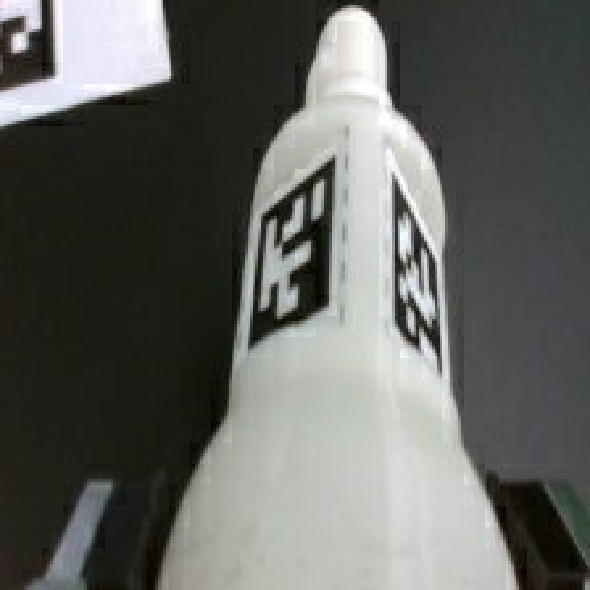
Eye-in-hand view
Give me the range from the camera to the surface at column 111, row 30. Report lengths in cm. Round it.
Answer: 20cm
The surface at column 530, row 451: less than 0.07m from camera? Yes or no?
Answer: No
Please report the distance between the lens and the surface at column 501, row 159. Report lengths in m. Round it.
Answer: 0.21m
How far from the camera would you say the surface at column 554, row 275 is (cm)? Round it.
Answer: 19cm
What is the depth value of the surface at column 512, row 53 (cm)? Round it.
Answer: 22cm
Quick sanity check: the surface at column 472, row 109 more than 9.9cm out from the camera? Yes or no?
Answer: Yes
